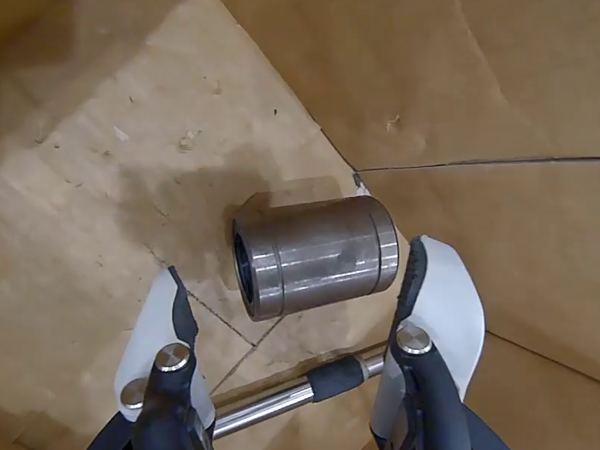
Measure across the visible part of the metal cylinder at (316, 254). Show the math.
True size ~ 4.5 cm
Endpoints: (310, 204), (323, 305)
Size in the image = sqrt((323 - 310)**2 + (305 - 204)**2) = 102 px
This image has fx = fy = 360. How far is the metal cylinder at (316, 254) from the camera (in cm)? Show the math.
Depth = focal length * true size / size in the image = 360 * 4.5 / 102 = 15.9 cm
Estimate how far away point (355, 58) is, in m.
0.129
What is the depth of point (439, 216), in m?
0.176
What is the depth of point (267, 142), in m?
0.181
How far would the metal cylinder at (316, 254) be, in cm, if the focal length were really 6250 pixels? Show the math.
Depth = focal length * true size / size in the image = 6250 * 4.5 / 102 = 275.7 cm
